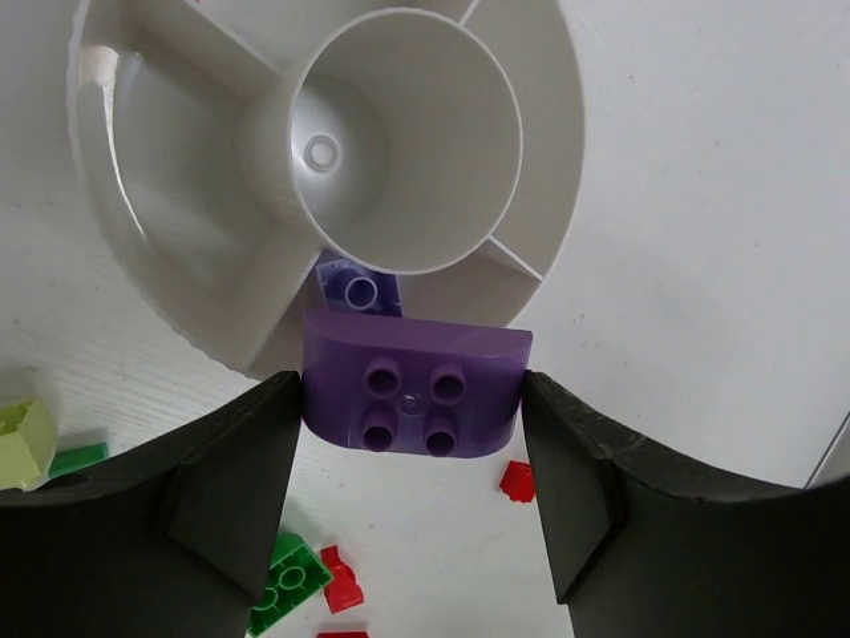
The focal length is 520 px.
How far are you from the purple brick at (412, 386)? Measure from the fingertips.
approx 0.7in
